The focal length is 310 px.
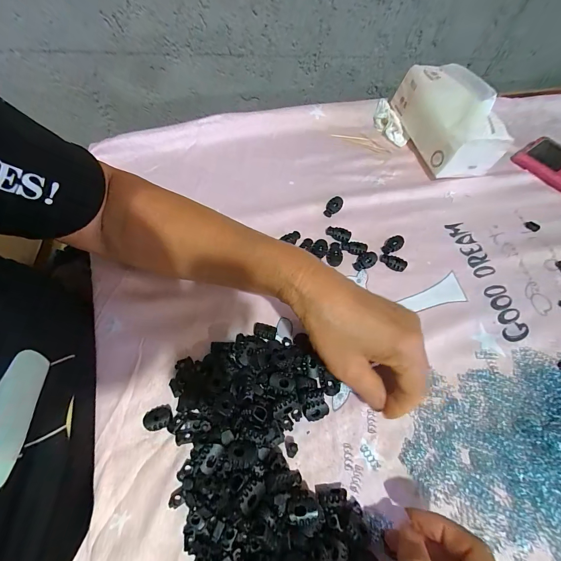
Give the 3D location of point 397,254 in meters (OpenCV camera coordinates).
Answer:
(0.137, -0.030, 0.364)

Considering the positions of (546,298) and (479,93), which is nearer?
(546,298)

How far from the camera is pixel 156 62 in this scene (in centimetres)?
65.0

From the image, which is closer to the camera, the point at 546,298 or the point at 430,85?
the point at 546,298

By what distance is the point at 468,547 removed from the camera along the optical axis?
190 millimetres

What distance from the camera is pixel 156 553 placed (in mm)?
221

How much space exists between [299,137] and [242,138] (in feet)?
0.274

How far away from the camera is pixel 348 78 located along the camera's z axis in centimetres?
74.6

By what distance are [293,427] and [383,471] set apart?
0.269 ft

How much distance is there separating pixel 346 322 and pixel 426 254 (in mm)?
208

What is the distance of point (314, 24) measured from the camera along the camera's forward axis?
63.5 centimetres

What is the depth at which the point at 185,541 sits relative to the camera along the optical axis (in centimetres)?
22.5

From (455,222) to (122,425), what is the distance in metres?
0.430

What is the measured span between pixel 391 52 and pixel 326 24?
0.590 feet

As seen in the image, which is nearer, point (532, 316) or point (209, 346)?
point (209, 346)

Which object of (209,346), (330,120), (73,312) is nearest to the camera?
(209,346)

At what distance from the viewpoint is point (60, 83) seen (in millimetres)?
652

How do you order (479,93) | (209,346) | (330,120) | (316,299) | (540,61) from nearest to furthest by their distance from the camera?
(316,299), (209,346), (479,93), (330,120), (540,61)

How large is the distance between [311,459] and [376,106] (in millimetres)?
504

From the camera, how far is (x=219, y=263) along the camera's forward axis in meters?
0.256

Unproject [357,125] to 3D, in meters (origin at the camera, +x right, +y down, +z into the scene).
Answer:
(0.119, -0.241, 0.483)

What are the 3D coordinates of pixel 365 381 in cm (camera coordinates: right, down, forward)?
(6.5, 7.7, 23.7)

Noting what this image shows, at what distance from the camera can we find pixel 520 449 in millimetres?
265
